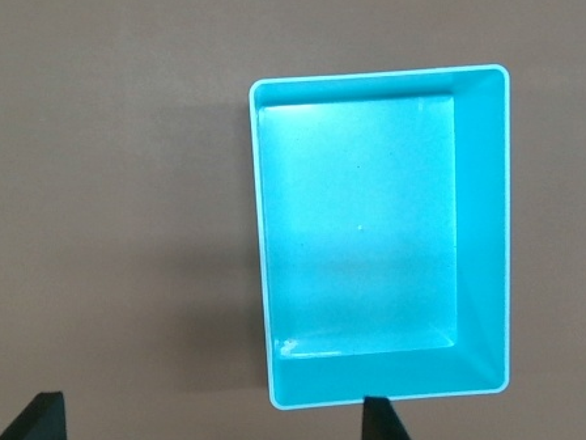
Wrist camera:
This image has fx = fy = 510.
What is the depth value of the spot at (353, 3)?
Approx. 56.0cm
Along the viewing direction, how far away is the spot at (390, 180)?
Approx. 58.6cm
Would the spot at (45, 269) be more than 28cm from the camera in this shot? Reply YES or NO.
YES
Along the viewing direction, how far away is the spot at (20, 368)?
Approx. 57.0cm
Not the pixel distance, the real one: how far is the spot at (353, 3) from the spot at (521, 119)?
Approx. 23.0cm
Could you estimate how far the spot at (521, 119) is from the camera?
Approx. 59.4cm
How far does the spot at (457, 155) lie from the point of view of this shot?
Approx. 58.4cm
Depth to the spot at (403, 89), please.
Approx. 54.0cm
